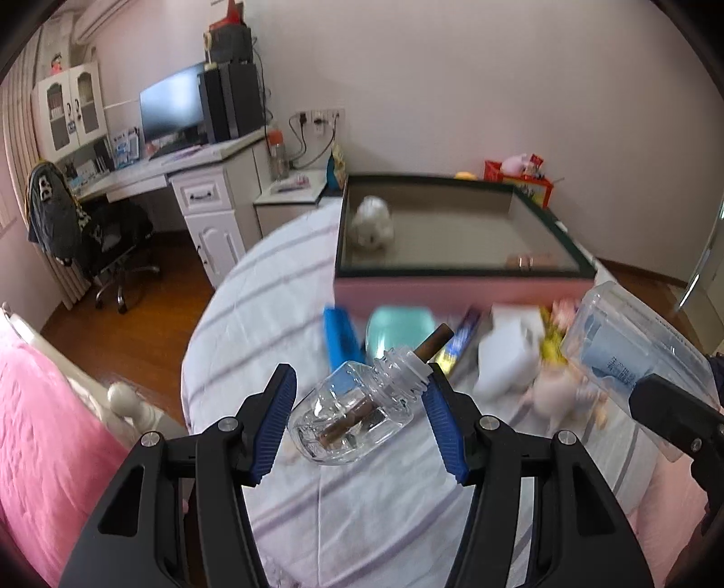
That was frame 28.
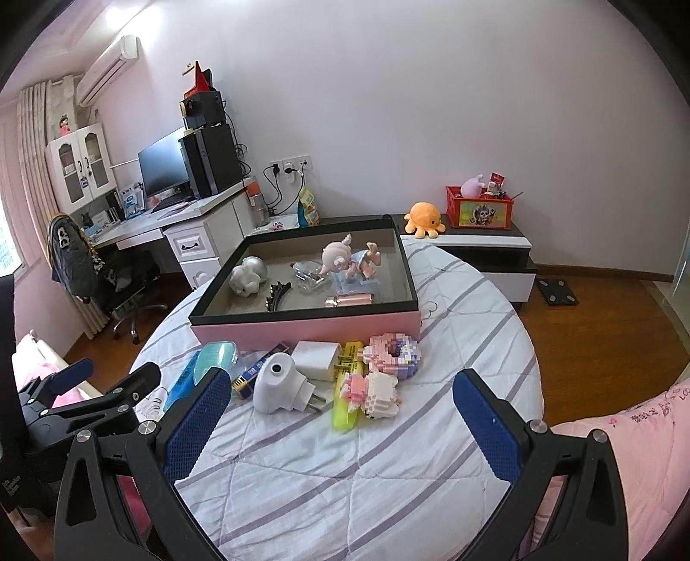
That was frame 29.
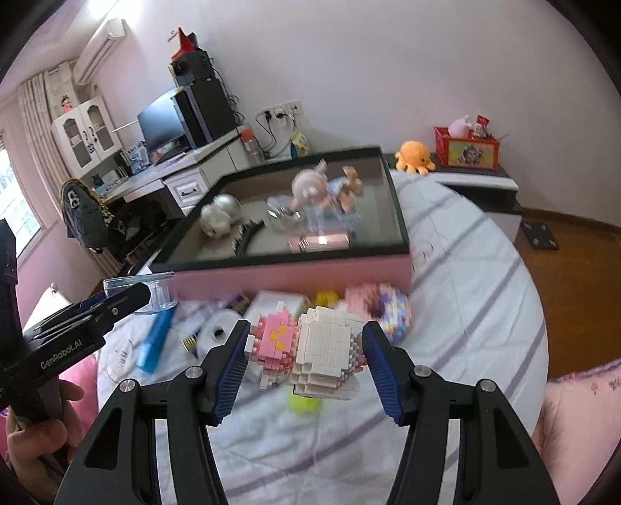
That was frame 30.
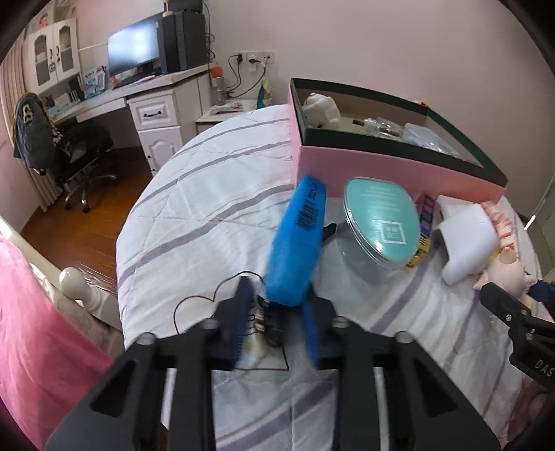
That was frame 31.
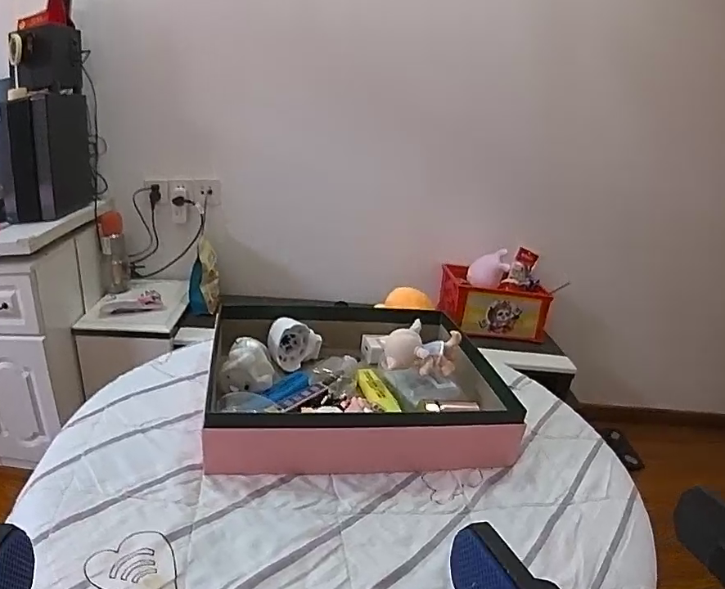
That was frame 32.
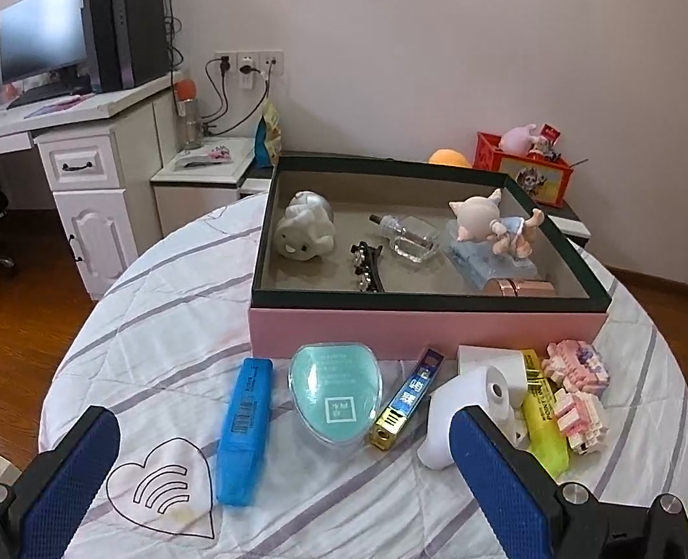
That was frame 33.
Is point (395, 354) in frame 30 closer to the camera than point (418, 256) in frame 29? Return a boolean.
true
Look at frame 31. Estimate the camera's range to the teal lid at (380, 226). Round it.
4 inches
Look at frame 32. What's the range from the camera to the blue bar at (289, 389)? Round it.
19 inches
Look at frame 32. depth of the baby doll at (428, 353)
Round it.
19 inches
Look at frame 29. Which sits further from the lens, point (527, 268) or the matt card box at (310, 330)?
point (527, 268)
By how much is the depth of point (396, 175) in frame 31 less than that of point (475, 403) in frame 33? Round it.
2 inches
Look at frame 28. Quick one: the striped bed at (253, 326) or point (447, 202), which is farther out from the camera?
point (447, 202)
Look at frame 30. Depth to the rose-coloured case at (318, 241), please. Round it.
8 inches
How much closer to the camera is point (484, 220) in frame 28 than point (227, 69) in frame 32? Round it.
41 inches
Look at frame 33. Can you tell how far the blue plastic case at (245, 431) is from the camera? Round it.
8 inches
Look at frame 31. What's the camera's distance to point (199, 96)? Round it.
39 inches
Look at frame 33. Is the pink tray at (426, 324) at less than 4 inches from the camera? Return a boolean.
false
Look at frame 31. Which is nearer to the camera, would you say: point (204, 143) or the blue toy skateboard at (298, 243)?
the blue toy skateboard at (298, 243)
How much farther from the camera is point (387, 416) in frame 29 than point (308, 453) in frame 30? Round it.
4 inches
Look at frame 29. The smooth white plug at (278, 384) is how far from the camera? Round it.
9 inches
